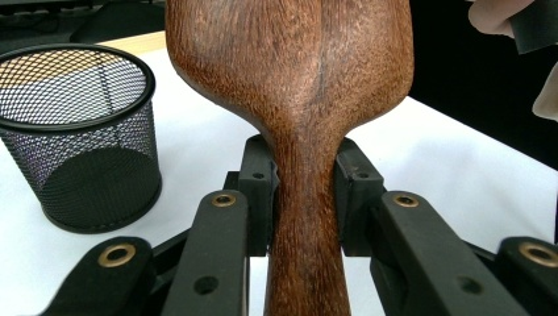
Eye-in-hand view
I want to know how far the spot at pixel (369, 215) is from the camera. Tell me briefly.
Approximately 3.2 inches.
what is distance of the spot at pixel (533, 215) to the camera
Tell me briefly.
Close to 12.2 inches.
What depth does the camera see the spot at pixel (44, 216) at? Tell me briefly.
8.0 inches or so.
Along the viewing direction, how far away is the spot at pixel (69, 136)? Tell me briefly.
The depth is 5.5 inches.
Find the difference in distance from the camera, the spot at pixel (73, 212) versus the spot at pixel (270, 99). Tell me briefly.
3.6 inches.
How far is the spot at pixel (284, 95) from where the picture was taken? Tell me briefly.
About 3.7 inches.
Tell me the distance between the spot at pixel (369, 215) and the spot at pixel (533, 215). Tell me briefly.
Roughly 13.5 inches.
